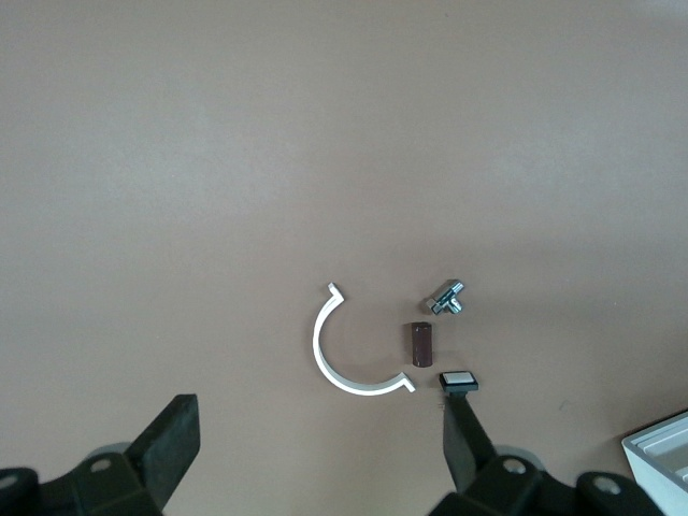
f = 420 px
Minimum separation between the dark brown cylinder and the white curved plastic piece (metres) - 0.021 m
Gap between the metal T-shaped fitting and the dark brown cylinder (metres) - 0.016 m
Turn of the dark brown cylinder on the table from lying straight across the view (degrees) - 89 deg
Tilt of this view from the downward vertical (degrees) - 8 deg
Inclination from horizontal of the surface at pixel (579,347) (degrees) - 0 deg
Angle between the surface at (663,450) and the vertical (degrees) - 83 deg
